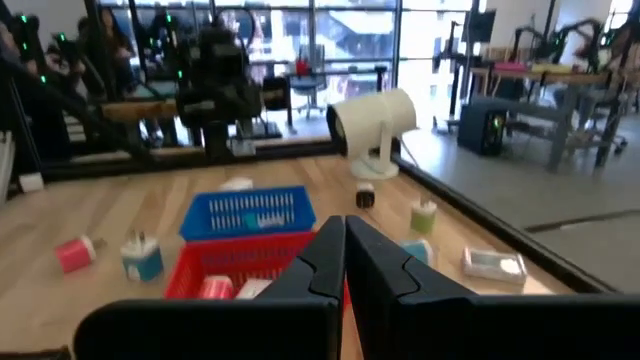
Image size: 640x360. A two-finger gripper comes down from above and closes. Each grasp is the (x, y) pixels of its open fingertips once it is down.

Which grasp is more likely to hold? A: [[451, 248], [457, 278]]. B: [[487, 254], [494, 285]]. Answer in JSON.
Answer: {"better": "B", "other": "slips"}

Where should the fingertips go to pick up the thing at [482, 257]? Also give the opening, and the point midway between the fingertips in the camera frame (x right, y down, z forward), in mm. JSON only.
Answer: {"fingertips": [[455, 252], [534, 287]], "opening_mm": 87, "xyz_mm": [198, 105, 372]}

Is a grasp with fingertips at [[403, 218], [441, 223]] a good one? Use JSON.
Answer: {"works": true}

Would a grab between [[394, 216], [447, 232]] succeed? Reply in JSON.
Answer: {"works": true}

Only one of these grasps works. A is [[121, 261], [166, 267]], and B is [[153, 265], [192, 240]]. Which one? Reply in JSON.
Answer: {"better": "A", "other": "finger_hits_object"}

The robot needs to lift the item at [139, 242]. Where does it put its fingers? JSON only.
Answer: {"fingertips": [[120, 277], [168, 254]]}

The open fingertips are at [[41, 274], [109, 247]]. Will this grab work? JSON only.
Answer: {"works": true}

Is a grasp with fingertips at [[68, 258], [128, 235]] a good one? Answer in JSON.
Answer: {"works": false, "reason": "finger_hits_object"}

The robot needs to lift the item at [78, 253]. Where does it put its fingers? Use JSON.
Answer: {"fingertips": [[42, 271], [109, 249]]}

